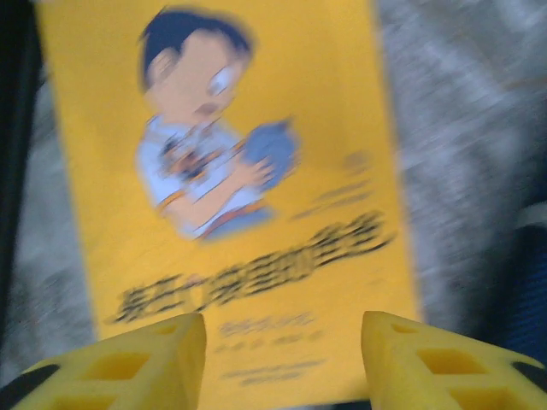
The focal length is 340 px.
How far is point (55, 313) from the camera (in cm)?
16.2
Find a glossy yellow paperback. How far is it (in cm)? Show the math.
Location: (228, 143)
Endpoints: (78, 218), (397, 171)
Size in the image = √((397 - 78)² + (218 - 171)²) = 322 px
Actual size ≈ 15.0 cm
Depth = focal length · actual size / size in the image = 340 · 15.0 / 322 = 15.8 cm
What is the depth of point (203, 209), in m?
0.153
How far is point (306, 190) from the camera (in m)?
0.151
